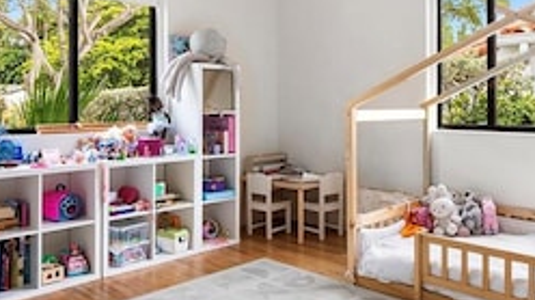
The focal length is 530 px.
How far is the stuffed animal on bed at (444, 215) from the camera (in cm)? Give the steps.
Edges: (444, 194), (444, 236)
True size ~ 28.8 cm
Apparent size = 236 - 194 = 42 px
Depth = focal length * true size / apparent size = 530 * 28.8 / 42 = 363.4 cm
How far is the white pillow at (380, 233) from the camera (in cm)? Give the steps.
Edges: (356, 237), (402, 228)
True size ~ 31.3 cm
Apparent size = sqrt((402 - 356)**2 + (237 - 228)**2) = 47 px
Depth = focal length * true size / apparent size = 530 * 31.3 / 47 = 353.0 cm
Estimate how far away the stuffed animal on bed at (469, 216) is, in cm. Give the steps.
Edges: (468, 192), (470, 235)
True size ~ 30.4 cm
Apparent size = sqrt((470 - 468)**2 + (235 - 192)**2) = 43 px
Depth = focal length * true size / apparent size = 530 * 30.4 / 43 = 374.7 cm
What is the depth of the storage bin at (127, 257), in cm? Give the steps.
Edges: (108, 258), (149, 252)
True size ~ 30.7 cm
Apparent size = sqrt((149 - 108)**2 + (258 - 252)**2) = 41 px
Depth = focal length * true size / apparent size = 530 * 30.7 / 41 = 396.9 cm
